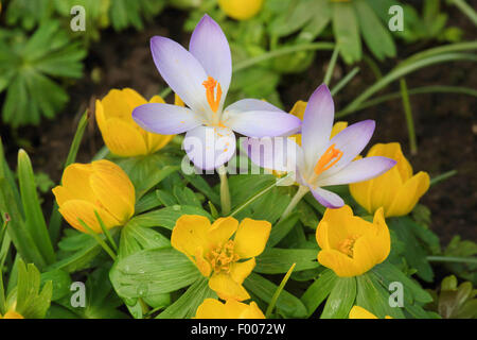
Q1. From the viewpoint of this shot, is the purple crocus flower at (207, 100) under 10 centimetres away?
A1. no

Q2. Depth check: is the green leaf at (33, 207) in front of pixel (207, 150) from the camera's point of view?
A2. no

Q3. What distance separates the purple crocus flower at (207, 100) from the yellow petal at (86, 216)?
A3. 56 millimetres

